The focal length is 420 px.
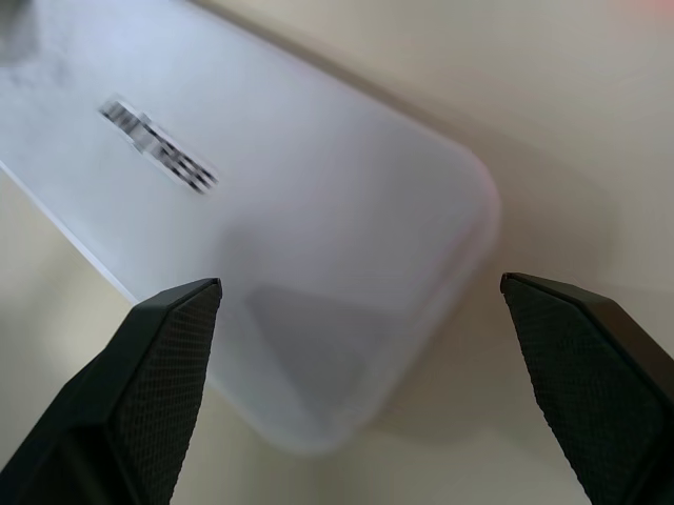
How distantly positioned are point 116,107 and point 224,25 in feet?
0.148

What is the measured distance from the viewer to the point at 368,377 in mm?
97

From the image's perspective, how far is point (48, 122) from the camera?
0.470 ft

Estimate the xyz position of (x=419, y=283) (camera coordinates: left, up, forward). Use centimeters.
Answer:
(-2.1, -0.7, 9.9)

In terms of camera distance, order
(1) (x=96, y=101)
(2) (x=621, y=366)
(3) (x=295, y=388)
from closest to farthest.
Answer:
(2) (x=621, y=366) → (3) (x=295, y=388) → (1) (x=96, y=101)

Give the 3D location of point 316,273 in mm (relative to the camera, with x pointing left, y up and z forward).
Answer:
(4, -5, 104)

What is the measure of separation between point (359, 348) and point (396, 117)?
0.207 feet

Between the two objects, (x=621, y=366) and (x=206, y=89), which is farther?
(x=206, y=89)

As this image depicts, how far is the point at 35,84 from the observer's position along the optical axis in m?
0.150

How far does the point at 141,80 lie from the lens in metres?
0.136

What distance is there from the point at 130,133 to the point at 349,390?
0.104 meters

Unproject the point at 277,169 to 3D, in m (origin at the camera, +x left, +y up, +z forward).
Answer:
(0.015, 0.023, 0.115)

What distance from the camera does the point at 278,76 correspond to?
0.412 ft

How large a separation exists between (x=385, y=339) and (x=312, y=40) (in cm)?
10.1

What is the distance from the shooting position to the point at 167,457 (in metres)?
0.069

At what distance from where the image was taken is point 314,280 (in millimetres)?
104

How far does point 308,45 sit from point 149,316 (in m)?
0.106

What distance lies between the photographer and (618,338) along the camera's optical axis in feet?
0.210

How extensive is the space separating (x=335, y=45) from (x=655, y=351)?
11.9 cm

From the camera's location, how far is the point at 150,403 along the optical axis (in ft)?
0.207

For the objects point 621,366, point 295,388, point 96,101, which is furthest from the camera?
point 96,101

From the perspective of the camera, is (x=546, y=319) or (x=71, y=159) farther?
(x=71, y=159)

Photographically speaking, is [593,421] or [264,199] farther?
[264,199]
